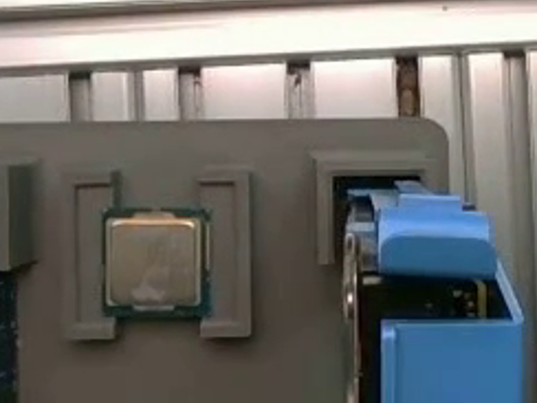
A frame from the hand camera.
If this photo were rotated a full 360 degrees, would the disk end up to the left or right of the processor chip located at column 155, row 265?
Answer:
right
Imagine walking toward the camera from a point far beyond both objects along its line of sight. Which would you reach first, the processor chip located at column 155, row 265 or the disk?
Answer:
the processor chip
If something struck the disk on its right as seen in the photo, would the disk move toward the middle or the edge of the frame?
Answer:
the middle
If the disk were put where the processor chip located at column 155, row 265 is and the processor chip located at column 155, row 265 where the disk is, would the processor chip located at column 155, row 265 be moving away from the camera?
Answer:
no
